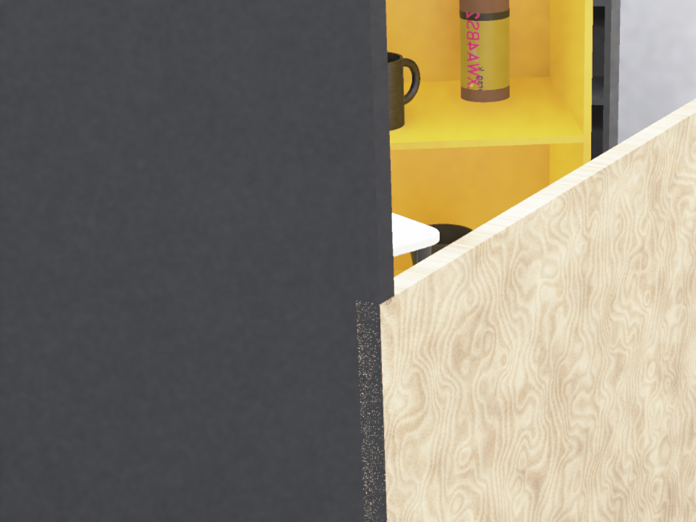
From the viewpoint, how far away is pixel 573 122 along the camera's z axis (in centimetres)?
178.2

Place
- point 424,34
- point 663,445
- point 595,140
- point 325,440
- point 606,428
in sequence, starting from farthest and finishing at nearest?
point 595,140 → point 424,34 → point 663,445 → point 606,428 → point 325,440

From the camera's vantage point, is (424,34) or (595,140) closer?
(424,34)

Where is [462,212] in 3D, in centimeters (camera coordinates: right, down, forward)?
(14.8, -6.3, 205.6)

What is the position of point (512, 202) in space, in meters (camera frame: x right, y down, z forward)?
(0.212, -0.075, 2.053)

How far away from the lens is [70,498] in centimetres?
137.1

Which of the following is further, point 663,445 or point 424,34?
point 424,34

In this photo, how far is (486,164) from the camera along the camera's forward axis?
2036 mm

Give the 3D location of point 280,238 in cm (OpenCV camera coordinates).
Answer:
(-4.9, -1.7, 115.6)

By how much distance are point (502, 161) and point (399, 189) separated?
0.136 meters

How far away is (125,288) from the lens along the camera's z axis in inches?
49.50

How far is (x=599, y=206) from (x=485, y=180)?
0.619m

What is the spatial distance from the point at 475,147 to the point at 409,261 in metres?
0.174

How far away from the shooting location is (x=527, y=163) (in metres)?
2.035

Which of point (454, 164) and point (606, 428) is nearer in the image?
point (606, 428)

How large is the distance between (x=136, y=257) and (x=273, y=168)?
0.536ft

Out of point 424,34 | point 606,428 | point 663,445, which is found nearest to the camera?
point 606,428

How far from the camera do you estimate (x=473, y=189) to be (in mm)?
2046

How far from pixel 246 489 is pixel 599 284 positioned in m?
0.403

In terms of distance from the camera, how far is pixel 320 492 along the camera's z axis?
121.0 cm

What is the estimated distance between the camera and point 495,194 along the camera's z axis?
2049 mm

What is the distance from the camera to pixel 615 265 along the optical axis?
1.482 m

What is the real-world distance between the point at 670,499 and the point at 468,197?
0.515m
